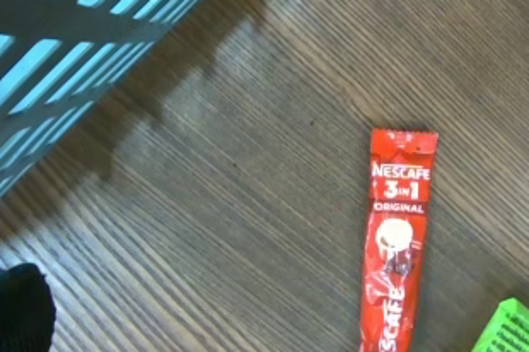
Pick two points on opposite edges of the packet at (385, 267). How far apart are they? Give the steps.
Physical span ≈ 2.8 cm
Opposite edges: (365, 265), (419, 272)
Apparent span = sqrt((419 - 365)^2 + (272 - 265)^2) = 54 px
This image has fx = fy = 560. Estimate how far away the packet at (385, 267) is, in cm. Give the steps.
Depth = focal length * physical span / apparent span = 560 * 2.8 / 54 = 29.0 cm
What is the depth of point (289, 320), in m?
0.291
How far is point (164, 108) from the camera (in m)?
0.287
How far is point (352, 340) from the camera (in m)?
0.292
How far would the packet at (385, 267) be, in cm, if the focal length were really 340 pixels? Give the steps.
Depth = focal length * physical span / apparent span = 340 * 2.8 / 54 = 17.6 cm
